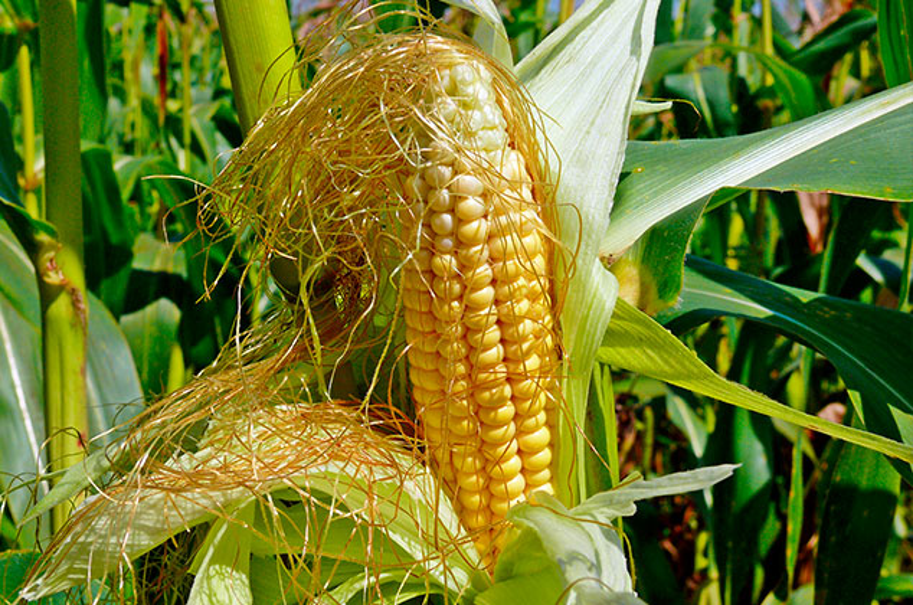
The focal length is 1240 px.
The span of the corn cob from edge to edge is 0.05 meters.
